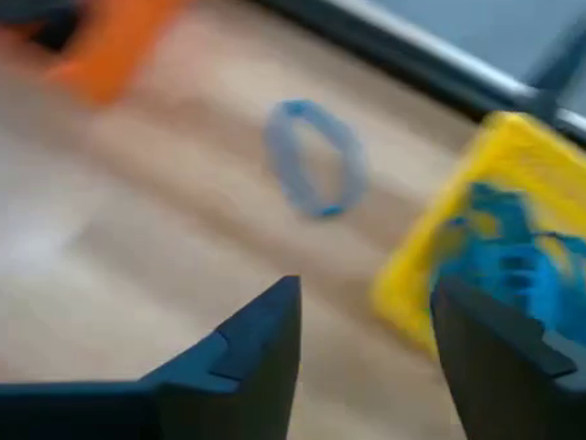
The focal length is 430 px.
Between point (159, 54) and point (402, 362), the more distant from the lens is point (159, 54).
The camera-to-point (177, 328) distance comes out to 9.0 inches.
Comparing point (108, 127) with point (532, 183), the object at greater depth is point (108, 127).
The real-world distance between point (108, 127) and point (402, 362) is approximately 8.4 inches.
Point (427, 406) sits 8.5 inches from the camera.
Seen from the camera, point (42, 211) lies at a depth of 9.7 inches.
